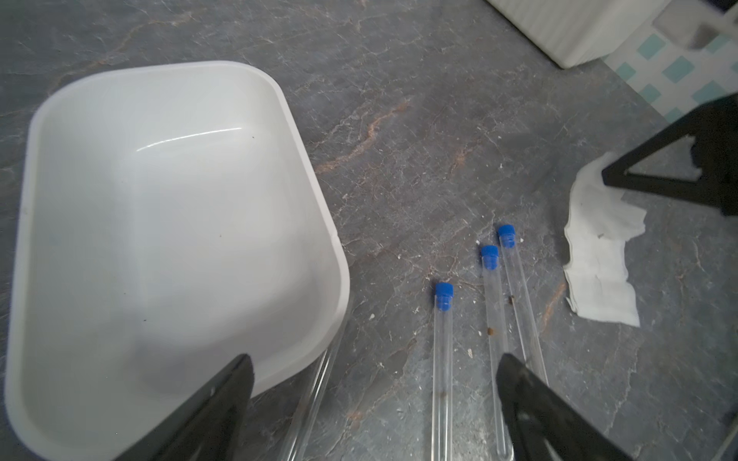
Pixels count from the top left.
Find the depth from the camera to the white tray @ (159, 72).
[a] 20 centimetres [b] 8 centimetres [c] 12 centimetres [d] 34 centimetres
a
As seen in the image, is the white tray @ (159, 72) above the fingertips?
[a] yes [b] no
a
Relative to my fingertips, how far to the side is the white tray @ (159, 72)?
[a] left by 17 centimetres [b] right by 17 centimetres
a
